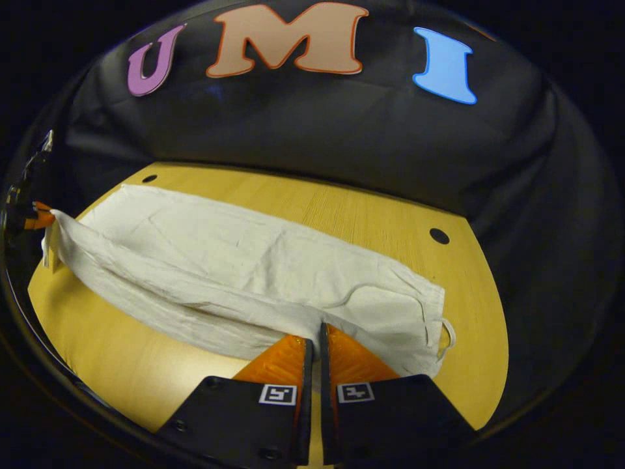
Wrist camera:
The real-world distance between pixel (207, 104) and pixel (357, 88) is approximately 33.4 cm.
The distance from the camera to pixel (465, 330) is 23.8 cm.
From where the picture was taken, the yellow wooden table near (351, 208) is about 45.0 cm away.
Out of pixel (193, 335) and pixel (193, 149), closest to the camera is pixel (193, 335).
A string stretched from pixel (244, 174) to the yellow wooden table near (351, 208) would measure 29.5 cm.
